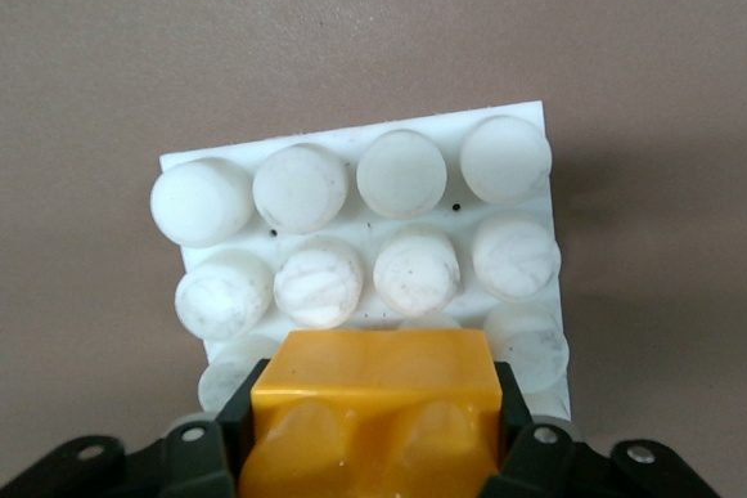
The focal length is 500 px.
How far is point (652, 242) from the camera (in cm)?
17.4
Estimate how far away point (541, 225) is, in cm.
15.5
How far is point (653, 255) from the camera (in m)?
0.175
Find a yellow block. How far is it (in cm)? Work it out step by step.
Position in the image: (367, 413)
Opposite edges: (253, 413), (498, 413)
Apparent size = 498 - 253 = 245 px
Physical size ≈ 5.9 cm
Distance from the camera = focal length · physical size / apparent size = 500 · 5.9 / 245 = 12.0 cm
